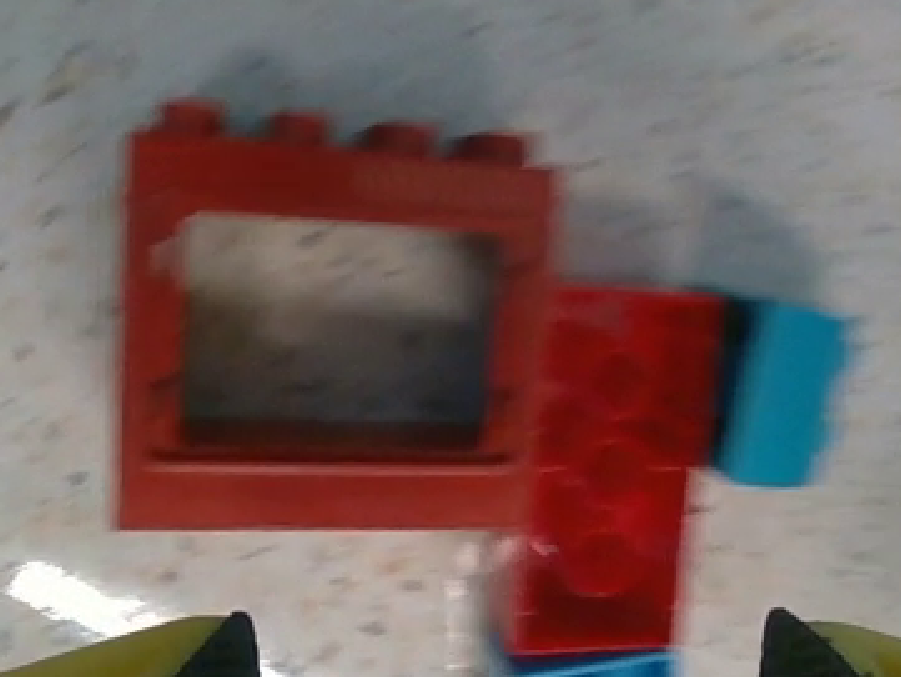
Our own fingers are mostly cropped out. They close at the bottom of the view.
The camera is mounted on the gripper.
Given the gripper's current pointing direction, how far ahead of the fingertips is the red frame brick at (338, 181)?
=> 6.7 centimeters.
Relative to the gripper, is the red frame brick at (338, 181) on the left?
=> Yes.
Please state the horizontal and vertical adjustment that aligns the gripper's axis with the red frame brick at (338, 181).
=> 2.6 centimeters left, then 2.5 centimeters up.
